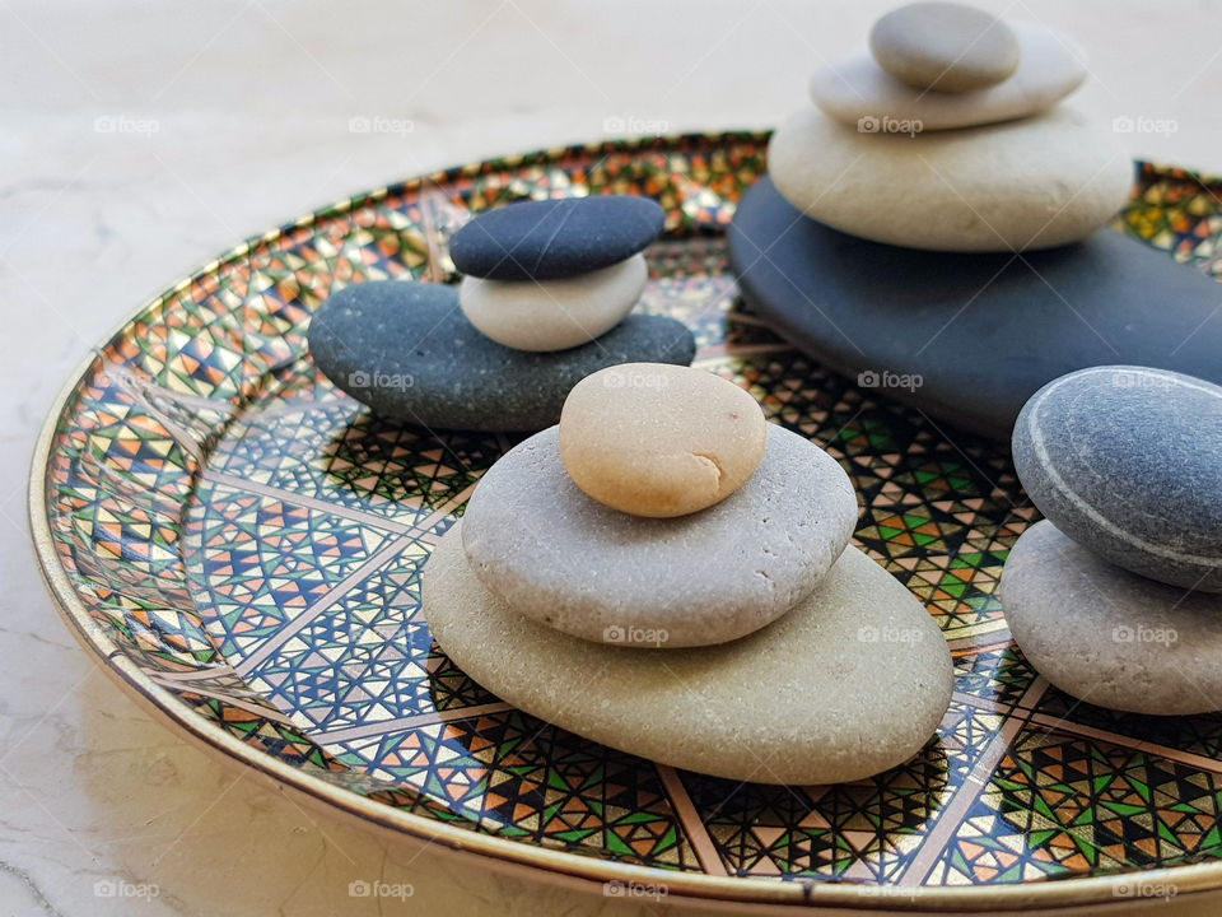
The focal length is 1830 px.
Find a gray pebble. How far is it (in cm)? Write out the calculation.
Location: (658, 555)
Edge pixels: (467, 555), (849, 536)
Apparent span = √((849 − 467)² + (555 − 536)²) = 382 px
True span ≈ 4.8 cm
Depth = focal length × true span ÷ apparent span = 1830 × 4.8 ÷ 382 = 23.0 cm
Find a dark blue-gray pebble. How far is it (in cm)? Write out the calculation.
Location: (461, 361)
Edge pixels: (312, 349), (686, 364)
Apparent span = √((686 − 312)² + (364 − 349)²) = 374 px
True span ≈ 6.1 cm
Depth = focal length × true span ÷ apparent span = 1830 × 6.1 ÷ 374 = 29.8 cm
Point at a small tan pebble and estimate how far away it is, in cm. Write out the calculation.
Location: (660, 437)
Edge pixels: (560, 434), (764, 442)
Apparent span = √((764 − 560)² + (442 − 434)²) = 204 px
True span ≈ 2.6 cm
Depth = focal length × true span ÷ apparent span = 1830 × 2.6 ÷ 204 = 23.3 cm
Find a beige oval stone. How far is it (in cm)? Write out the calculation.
Location: (727, 690)
Edge pixels: (437, 641), (948, 698)
Apparent span = √((948 − 437)² + (698 − 641)²) = 514 px
True span ≈ 6.5 cm
Depth = focal length × true span ÷ apparent span = 1830 × 6.5 ÷ 514 = 23.1 cm
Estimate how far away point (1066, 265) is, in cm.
30.0
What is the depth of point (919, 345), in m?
0.291
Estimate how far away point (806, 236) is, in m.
0.320
